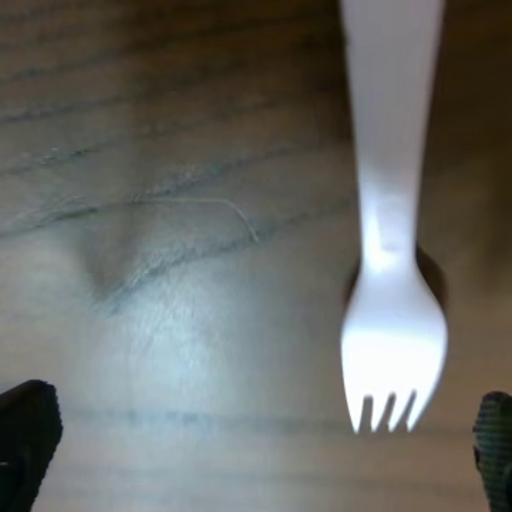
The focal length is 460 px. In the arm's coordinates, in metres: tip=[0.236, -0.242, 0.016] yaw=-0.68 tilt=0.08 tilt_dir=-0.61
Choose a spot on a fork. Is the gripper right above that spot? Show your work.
Fork: at (396, 329)
Where the gripper would land: (255, 343)
Offset right in the picture ≈ 0.034 m
Offset up in the picture ≈ 0.008 m
Picture right, in the arm's axes = (cos(yaw), sin(yaw)) = (cos(-0.68), sin(-0.68)) = (0.778, -0.629)
Picture up, in the arm's axes = (-sin(yaw), cos(yaw)) = (0.629, 0.778)
Move = offset right × picture right + offset up × picture up = 0.034 × (0.778, -0.629) + 0.008 × (0.629, 0.778) = (0.031, -0.015) m
Goal = tip + move = (0.236, -0.242) + (0.031, -0.015) = (0.267, -0.257) m
Distance to move = √(0.031² + (-0.015)²) = 0.034 m
Lined up (within 0.02 m)? 0.034 ≥ 0.02, so no
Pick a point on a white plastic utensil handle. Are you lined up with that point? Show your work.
White plastic utensil handle: at (391, 26)
Where the gripper would land: (255, 343)
Offset right in the picture ≈ 0.026 m
Offset up in the picture ≈ 0.075 m
Picture right, in the arm's axes = (cos(yaw), sin(yaw)) = (cos(-0.68), sin(-0.68)) = (0.778, -0.629)
Picture up, in the arm's axes = (-sin(yaw), cos(yaw)) = (0.629, 0.778)
Move = offset right × picture right + offset up × picture up = 0.026 × (0.778, -0.629) + 0.075 × (0.629, 0.778) = (0.067, 0.042) m
Goal = tip + move = (0.236, -0.242) + (0.067, 0.042) = (0.303, -0.200) m
Distance to move = √(0.067² + 0.042²) = 0.079 m
Lined up (within 0.02 m)? 0.079 ≥ 0.02, so no
